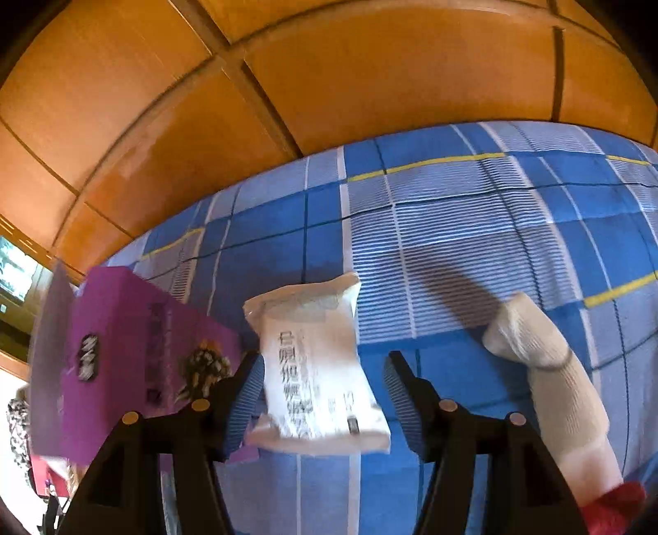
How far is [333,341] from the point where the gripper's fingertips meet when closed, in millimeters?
12

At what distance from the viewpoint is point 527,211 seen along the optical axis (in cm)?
14.9

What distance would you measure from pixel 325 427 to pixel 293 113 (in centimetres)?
30.1

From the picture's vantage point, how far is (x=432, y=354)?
0.14 meters

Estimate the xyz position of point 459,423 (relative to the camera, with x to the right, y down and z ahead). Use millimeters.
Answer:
(44, 43, 64)

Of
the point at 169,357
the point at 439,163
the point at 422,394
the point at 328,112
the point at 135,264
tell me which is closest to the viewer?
the point at 422,394

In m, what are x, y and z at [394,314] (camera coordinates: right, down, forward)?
(0.047, 0.017, 0.163)

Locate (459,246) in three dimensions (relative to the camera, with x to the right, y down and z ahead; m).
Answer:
(0.098, -0.030, 0.163)

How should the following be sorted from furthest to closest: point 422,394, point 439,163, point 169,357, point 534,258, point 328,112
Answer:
point 328,112 → point 439,163 → point 534,258 → point 169,357 → point 422,394

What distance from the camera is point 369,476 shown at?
122 millimetres

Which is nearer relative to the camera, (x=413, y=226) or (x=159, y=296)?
(x=159, y=296)

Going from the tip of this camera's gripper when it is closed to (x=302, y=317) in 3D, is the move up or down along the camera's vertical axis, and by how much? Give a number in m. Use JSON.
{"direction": "up", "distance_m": 0.020}

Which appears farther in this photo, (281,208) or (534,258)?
(281,208)

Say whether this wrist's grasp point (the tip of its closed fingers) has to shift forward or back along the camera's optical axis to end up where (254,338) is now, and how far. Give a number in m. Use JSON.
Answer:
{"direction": "forward", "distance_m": 0.063}

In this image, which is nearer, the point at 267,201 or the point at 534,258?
the point at 534,258

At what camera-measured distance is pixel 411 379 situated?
0.09 m

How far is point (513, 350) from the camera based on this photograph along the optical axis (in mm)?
105

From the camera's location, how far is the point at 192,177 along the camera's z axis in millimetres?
309

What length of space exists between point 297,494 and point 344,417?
0.07 m

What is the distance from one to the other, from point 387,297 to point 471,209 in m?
0.10

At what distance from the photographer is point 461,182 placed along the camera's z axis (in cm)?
18.2

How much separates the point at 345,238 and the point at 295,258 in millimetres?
44

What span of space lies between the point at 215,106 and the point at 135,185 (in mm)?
201

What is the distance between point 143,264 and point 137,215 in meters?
0.12

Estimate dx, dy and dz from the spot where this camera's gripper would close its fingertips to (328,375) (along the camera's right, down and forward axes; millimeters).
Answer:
(2, 10, 0)

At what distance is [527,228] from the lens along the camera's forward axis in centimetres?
14.6

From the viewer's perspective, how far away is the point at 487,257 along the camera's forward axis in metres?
0.15
